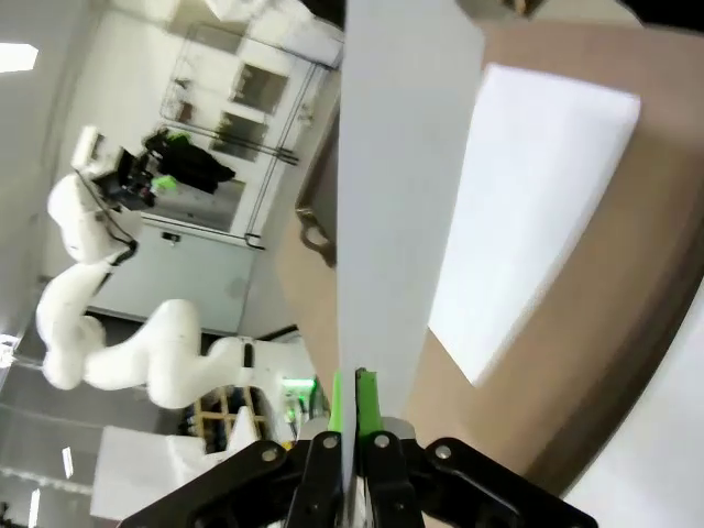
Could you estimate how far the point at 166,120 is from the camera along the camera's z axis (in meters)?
3.687

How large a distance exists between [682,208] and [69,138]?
481.0 cm

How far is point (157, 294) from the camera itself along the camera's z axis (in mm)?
4657

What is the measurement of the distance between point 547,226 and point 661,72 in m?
0.177

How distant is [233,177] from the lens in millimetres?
4251

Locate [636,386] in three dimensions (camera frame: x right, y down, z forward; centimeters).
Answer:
(19.0, 7.4, 21.2)

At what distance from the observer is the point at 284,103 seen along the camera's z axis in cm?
402.5

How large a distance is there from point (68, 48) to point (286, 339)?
3806mm

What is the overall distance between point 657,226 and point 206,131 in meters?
4.364

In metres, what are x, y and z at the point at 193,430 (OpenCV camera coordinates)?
(-1.288, 1.235, 2.845)

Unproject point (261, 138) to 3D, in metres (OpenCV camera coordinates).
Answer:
(-1.024, -1.525, 4.136)

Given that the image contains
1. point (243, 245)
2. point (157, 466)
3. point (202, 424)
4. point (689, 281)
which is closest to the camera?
point (689, 281)

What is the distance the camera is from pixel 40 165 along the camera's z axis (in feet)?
10.125

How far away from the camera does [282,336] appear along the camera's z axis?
101.3cm

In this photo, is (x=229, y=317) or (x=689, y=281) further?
(x=229, y=317)

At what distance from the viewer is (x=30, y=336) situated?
343.3cm

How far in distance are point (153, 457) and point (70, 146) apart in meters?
3.955

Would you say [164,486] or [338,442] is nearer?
[338,442]

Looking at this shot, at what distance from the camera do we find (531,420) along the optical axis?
0.289m

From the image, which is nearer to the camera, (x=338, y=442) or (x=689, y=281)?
(x=338, y=442)

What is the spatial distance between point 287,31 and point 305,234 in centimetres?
373.1

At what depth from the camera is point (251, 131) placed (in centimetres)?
406.9

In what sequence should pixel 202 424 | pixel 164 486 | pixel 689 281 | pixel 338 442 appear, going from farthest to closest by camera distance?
pixel 202 424 > pixel 164 486 > pixel 689 281 > pixel 338 442
